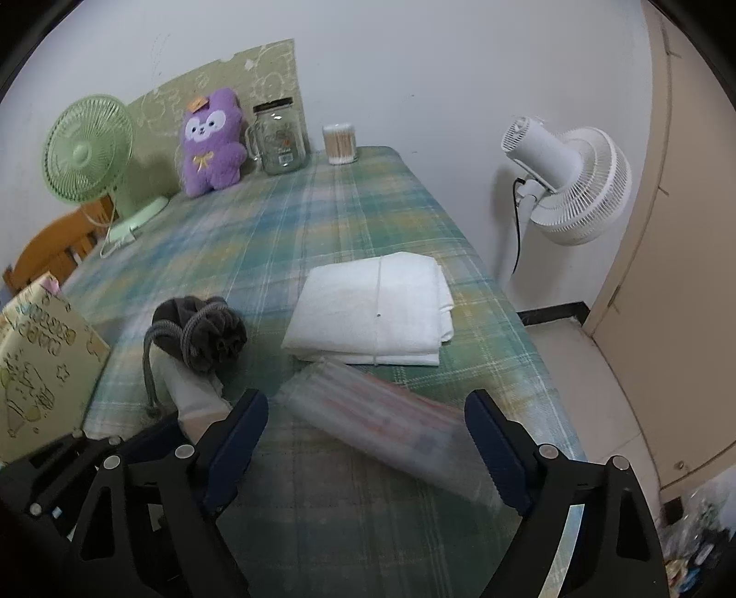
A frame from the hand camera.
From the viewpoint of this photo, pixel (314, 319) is 156 mm away.
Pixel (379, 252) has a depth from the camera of 234 mm.
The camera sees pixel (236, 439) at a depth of 78 mm.
